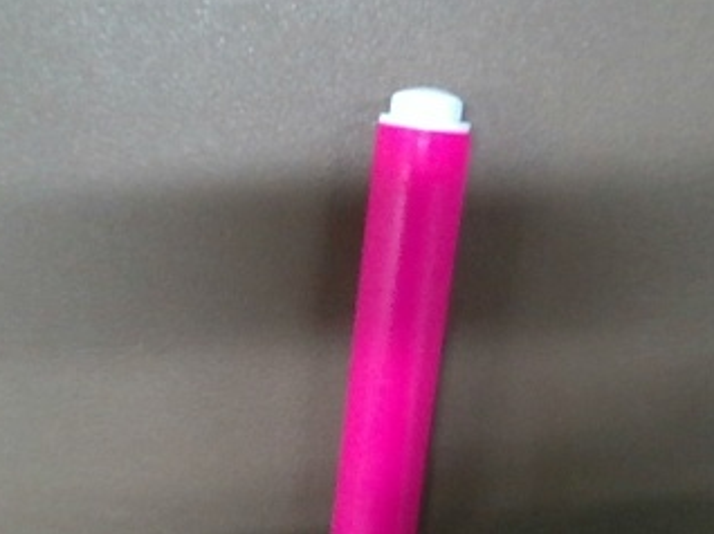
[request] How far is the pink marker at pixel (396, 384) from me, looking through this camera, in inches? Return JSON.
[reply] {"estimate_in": 5.5}
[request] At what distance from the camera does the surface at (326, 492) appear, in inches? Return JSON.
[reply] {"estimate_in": 6.2}
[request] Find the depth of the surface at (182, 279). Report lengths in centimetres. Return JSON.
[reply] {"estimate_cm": 15.0}
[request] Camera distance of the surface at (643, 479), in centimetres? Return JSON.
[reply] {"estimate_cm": 15.7}
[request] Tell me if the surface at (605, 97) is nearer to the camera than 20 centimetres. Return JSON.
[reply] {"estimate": true}
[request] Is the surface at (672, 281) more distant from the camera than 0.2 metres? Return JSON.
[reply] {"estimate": false}
